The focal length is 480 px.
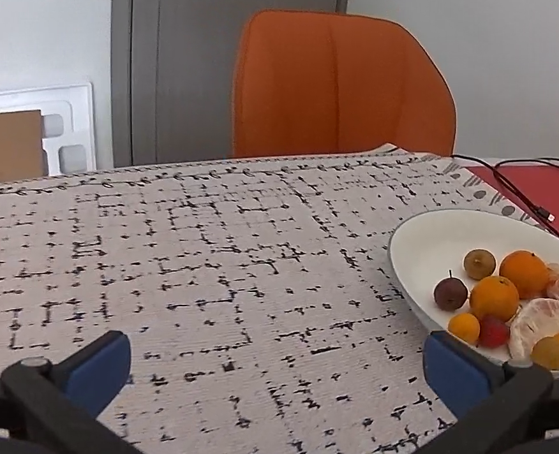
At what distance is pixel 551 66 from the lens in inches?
36.23

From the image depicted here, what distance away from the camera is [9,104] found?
142.0 cm

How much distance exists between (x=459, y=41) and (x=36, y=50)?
1.34 m

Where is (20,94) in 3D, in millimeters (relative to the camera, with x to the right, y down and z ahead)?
(-896, -458, 1420)

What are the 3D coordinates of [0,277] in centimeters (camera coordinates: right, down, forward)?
(-21.6, 3.9, 32.2)

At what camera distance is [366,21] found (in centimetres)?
87.0

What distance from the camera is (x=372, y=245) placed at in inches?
16.34

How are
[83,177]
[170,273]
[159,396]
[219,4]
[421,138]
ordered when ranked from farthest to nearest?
1. [219,4]
2. [421,138]
3. [83,177]
4. [170,273]
5. [159,396]

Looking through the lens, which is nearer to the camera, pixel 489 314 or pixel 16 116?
pixel 489 314

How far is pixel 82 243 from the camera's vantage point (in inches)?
14.66

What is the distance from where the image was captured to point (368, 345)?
1.014ft

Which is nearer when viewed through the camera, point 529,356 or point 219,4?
point 529,356

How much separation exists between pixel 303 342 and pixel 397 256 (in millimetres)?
98

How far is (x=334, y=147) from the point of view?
0.88m

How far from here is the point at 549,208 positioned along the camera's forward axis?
544 millimetres

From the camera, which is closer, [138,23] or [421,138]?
[421,138]

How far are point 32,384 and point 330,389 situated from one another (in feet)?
0.72

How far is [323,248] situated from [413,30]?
1.22 m

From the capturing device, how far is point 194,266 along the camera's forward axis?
357mm

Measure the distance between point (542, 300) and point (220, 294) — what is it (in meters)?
0.24

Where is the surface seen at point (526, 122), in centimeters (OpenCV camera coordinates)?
(60.1, -25.2, 102.4)

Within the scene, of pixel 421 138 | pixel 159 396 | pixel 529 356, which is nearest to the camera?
pixel 159 396

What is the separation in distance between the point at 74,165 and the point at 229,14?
78.0 cm
